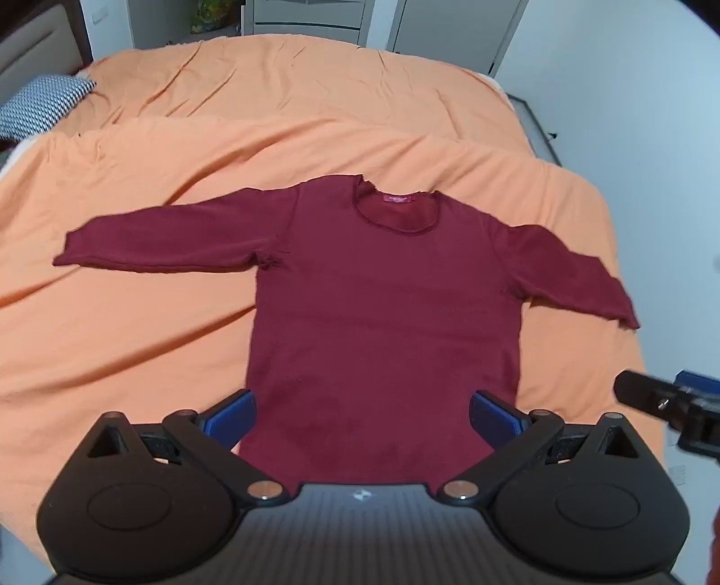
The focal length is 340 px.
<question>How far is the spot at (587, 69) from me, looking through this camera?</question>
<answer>135.4 centimeters</answer>
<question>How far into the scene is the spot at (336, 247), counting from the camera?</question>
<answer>48.5 centimeters</answer>
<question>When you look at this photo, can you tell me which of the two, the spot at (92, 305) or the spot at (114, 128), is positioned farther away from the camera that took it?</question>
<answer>the spot at (114, 128)</answer>
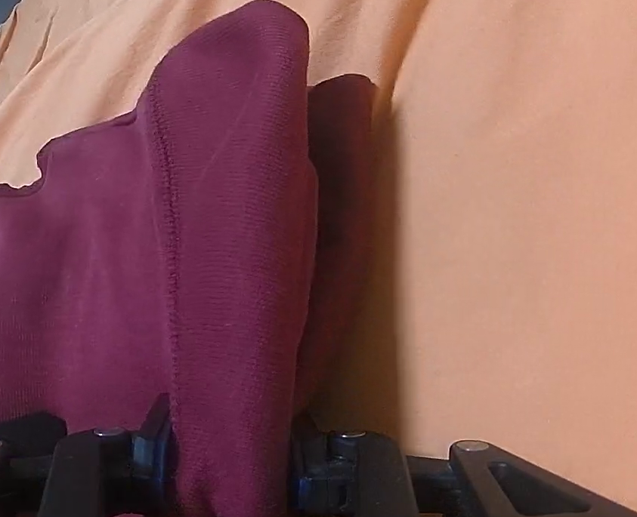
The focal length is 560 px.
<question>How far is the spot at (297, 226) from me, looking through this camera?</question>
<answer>11.8 centimeters</answer>
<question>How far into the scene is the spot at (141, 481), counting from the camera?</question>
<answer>9.1 centimeters</answer>
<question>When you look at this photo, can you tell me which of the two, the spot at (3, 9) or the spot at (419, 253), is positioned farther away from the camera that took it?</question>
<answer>the spot at (3, 9)</answer>
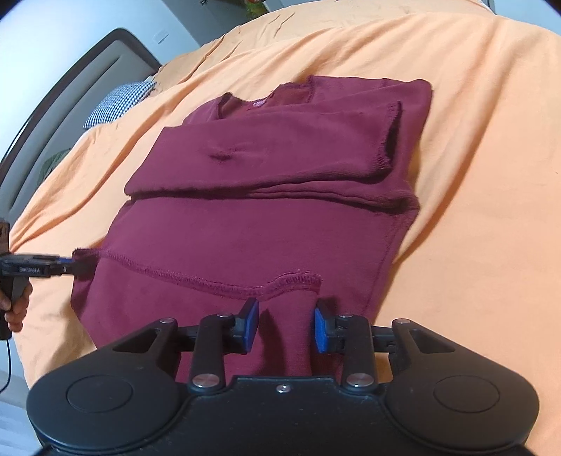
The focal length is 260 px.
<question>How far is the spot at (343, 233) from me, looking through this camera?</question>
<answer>18.0 centimeters</answer>
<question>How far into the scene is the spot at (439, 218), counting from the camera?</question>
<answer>15.4 centimeters</answer>
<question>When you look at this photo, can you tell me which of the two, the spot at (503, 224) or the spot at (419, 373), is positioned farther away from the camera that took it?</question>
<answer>the spot at (503, 224)</answer>
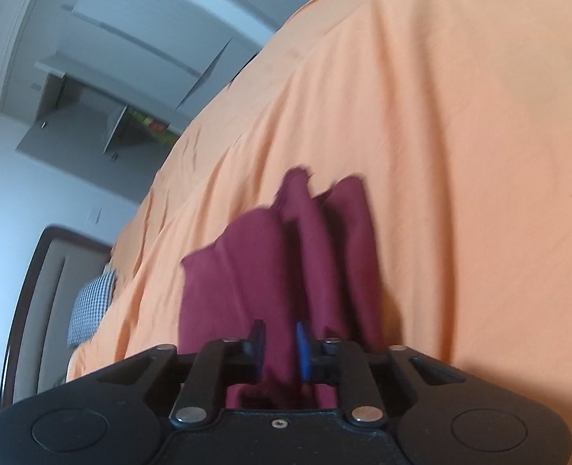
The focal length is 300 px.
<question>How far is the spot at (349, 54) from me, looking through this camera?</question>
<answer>27.2 centimeters</answer>
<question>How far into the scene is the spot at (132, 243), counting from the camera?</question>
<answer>139.2 centimeters</answer>
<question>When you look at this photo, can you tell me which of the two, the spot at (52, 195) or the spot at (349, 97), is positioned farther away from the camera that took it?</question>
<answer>the spot at (52, 195)</answer>
